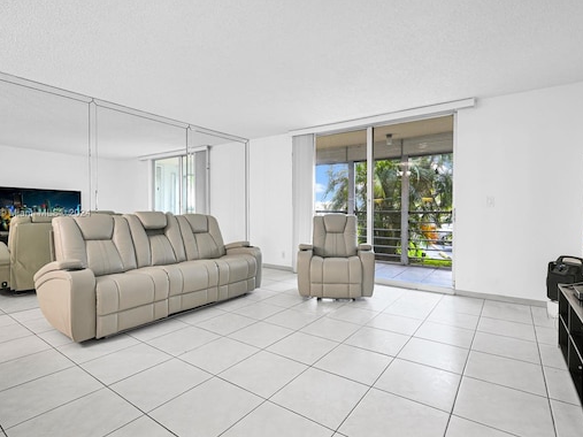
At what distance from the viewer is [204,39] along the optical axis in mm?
2551

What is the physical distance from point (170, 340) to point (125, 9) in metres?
2.57

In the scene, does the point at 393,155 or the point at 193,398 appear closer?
the point at 193,398

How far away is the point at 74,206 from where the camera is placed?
446cm

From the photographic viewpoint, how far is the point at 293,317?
317cm

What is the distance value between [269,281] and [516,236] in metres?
3.46

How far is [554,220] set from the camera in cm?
324

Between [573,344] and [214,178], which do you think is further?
[214,178]

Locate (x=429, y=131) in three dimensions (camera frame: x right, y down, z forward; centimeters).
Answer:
(229, -143, 480)

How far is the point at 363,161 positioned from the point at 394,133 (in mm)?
709

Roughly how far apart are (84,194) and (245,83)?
8.96 ft

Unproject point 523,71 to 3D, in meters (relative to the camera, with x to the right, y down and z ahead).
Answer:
(2.36, -1.48, 2.87)

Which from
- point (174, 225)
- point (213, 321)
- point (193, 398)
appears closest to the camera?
point (193, 398)

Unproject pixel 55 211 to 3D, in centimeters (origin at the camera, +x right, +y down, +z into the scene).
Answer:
(-326, -11, 445)

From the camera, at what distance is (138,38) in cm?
257

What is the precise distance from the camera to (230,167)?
21.2ft

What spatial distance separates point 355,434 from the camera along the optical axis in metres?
1.49

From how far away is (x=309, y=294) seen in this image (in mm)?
3758

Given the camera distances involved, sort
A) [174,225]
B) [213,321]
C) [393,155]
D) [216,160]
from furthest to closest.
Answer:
[216,160], [393,155], [174,225], [213,321]

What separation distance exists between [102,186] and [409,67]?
14.0ft

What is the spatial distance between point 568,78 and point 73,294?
5100mm

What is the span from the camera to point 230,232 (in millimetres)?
6553

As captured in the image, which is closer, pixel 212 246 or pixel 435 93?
pixel 435 93
